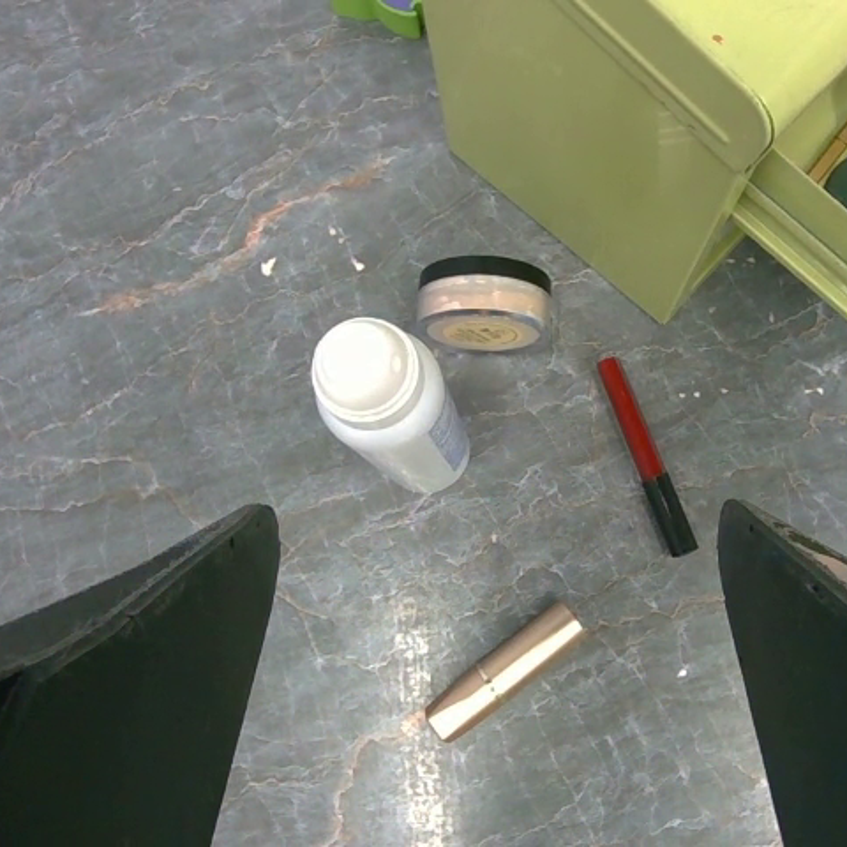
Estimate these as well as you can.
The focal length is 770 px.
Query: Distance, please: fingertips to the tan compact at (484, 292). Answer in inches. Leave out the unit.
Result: 7.6
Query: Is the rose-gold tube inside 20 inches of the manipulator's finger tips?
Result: yes
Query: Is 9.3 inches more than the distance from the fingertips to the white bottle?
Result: yes
